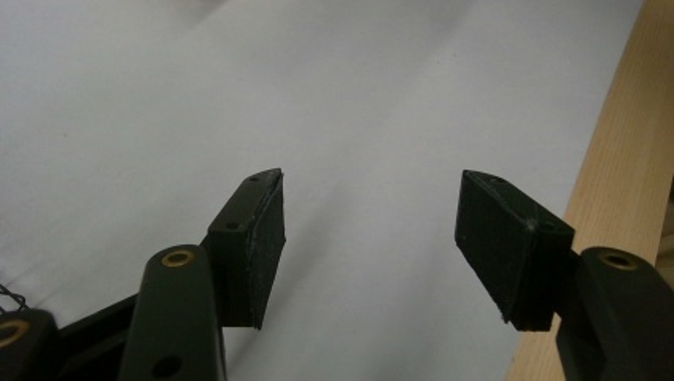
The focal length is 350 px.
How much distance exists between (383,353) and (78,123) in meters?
0.166

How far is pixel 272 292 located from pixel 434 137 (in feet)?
0.375

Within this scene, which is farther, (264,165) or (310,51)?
(310,51)

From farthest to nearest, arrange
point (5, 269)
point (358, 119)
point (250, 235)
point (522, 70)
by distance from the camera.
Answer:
point (522, 70) → point (358, 119) → point (5, 269) → point (250, 235)

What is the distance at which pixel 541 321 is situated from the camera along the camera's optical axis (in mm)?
78

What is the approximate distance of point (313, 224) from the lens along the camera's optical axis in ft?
0.515

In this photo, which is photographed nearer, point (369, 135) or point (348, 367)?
point (348, 367)

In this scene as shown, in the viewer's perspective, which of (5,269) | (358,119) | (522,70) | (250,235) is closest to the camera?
(250,235)

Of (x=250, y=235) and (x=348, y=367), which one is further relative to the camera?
(x=348, y=367)

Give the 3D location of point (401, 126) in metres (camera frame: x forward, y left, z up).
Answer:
(0.183, -0.034, 0.034)

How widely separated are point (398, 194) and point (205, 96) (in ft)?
0.346

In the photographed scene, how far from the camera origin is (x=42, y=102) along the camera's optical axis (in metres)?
0.151

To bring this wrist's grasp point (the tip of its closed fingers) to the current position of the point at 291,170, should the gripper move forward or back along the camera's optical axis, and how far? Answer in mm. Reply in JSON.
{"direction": "forward", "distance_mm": 52}

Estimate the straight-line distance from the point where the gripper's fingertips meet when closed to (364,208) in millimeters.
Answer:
53

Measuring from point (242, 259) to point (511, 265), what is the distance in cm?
6.0

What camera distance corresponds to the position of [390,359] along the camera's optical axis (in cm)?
14.4

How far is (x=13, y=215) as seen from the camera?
0.135 meters

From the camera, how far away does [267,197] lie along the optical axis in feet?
0.298

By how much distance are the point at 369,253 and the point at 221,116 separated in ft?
0.313

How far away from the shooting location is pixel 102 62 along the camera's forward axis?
162 millimetres

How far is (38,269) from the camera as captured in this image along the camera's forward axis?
0.429ft

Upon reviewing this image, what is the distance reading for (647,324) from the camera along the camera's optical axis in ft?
0.175

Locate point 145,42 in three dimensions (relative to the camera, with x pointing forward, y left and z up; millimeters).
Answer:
(170, 95, 74)

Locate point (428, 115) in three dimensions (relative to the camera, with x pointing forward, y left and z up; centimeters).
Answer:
(18.9, -5.0, 4.2)

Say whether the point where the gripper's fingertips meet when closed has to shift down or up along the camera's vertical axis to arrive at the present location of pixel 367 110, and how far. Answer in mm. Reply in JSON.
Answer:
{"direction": "up", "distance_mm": 45}

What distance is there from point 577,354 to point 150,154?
163mm

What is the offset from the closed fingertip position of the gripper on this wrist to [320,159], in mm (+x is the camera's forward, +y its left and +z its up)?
(56, 18, 17)
